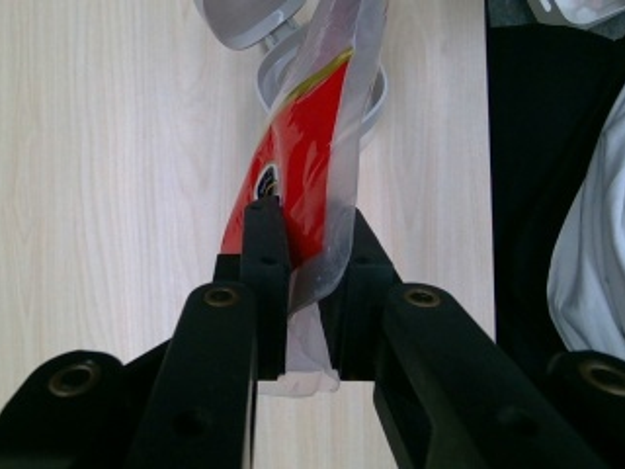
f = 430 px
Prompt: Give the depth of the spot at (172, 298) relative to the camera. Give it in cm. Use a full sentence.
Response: From the lens, the spot at (172, 298) is about 37.9 centimetres away.

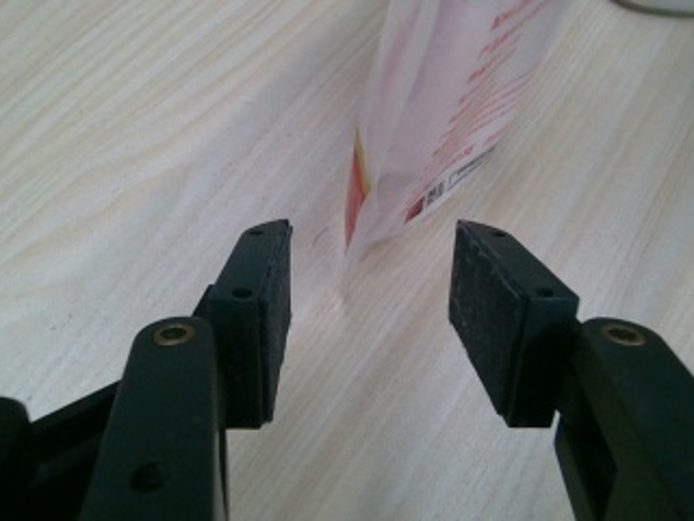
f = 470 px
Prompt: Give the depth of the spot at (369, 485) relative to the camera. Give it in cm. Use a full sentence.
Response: From the lens, the spot at (369, 485) is about 14.3 centimetres away.

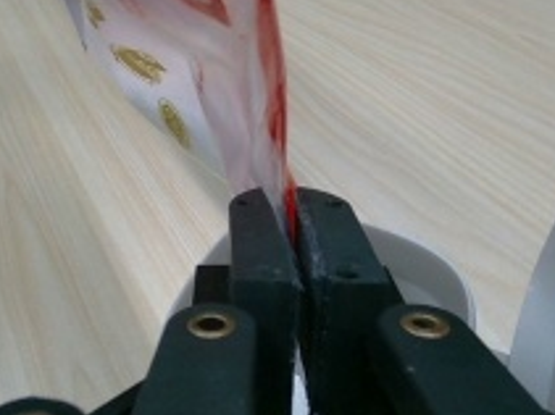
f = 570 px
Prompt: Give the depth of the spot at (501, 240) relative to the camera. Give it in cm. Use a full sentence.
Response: From the lens, the spot at (501, 240) is about 29.6 centimetres away.

